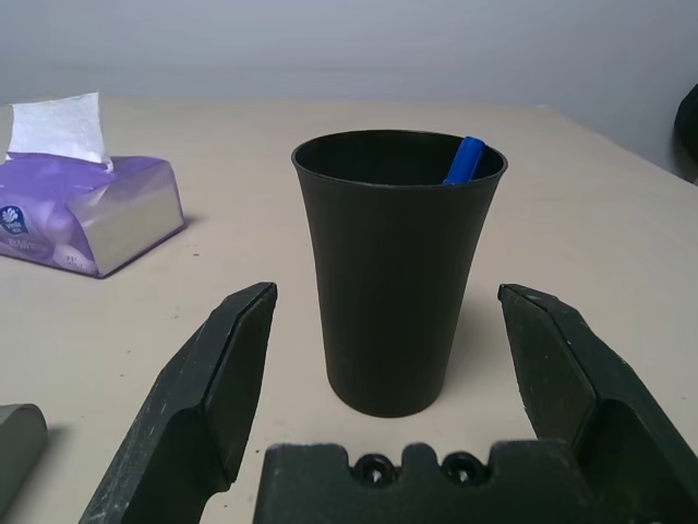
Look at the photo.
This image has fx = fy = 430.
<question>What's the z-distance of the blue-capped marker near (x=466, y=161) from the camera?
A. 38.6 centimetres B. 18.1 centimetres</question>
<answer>B</answer>
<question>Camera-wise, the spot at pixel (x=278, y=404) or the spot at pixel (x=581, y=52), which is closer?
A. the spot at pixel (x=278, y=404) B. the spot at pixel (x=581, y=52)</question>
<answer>A</answer>
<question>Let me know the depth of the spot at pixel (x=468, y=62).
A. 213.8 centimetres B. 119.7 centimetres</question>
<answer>B</answer>
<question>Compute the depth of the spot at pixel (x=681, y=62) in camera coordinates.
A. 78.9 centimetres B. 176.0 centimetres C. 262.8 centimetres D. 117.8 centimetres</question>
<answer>D</answer>
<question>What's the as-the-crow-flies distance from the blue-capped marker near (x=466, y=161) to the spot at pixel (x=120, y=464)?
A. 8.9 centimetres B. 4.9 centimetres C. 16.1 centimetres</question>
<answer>C</answer>
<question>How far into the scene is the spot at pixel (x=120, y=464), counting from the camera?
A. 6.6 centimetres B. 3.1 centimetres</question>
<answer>A</answer>
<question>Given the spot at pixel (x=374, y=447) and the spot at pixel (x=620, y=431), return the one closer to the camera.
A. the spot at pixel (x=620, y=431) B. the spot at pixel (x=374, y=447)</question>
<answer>A</answer>
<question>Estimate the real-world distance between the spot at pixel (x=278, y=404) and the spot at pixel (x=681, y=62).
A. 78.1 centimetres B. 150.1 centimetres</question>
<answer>B</answer>
